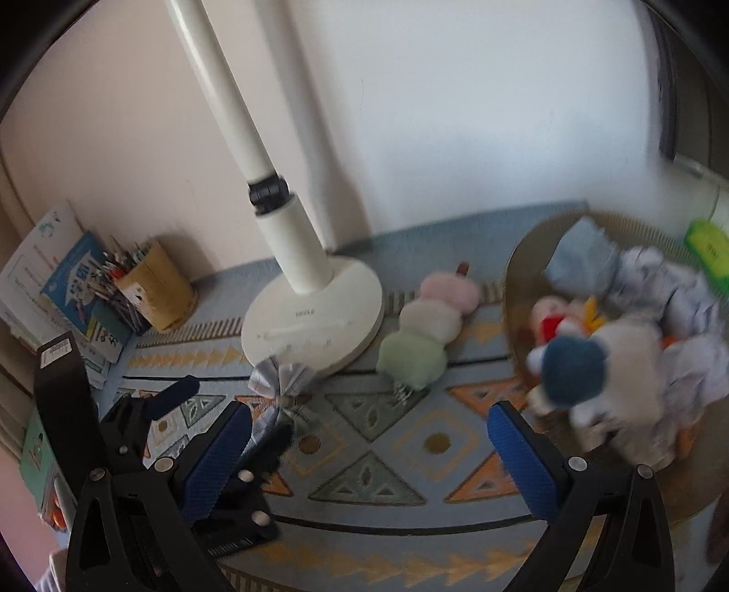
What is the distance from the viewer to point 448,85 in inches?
8.42

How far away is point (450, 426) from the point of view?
179 mm

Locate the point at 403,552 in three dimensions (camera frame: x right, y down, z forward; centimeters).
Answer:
(2.2, 14.8, 13.1)

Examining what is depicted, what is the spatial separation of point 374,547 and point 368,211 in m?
0.34

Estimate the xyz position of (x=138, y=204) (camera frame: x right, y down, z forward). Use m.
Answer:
(-0.345, -0.172, 0.291)

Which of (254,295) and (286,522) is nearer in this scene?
(286,522)

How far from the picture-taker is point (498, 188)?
0.954 ft

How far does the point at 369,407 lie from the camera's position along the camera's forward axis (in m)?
0.20

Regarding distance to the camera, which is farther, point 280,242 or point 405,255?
point 405,255

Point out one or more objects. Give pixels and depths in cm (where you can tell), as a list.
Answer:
- bow [281, 387]: 21.3 cm
- skewer [428, 332]: 21.3 cm
- basket [520, 291]

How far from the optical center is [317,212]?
328 millimetres

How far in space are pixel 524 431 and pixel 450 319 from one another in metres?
0.15

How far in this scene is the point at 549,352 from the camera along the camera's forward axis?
118mm

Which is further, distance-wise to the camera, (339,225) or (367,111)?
(339,225)

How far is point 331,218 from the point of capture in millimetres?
334

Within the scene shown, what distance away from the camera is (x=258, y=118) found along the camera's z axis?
0.24 metres

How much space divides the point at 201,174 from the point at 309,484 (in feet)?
1.20

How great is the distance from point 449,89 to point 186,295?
437 millimetres
